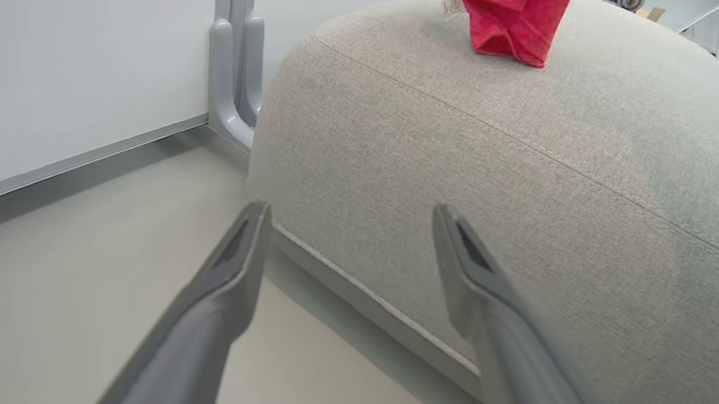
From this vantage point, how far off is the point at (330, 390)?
Approx. 0.426 m.
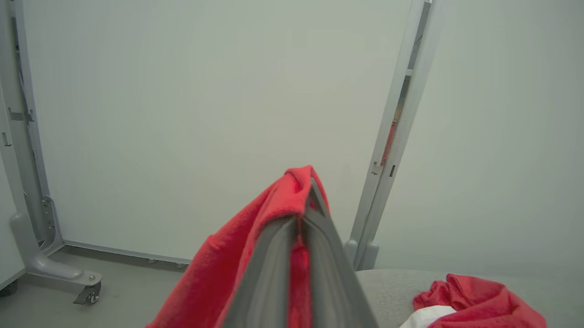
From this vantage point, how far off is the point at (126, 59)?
Approx. 0.502 m.
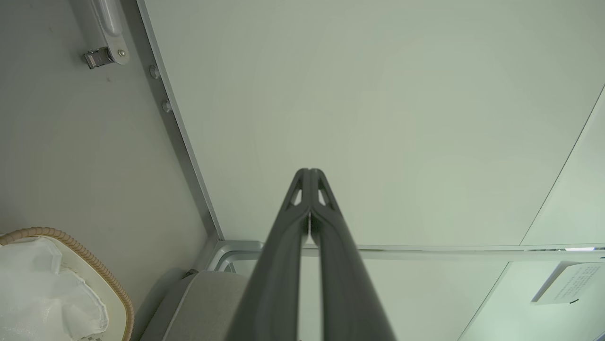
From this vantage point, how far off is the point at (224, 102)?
Approx. 0.584 m.
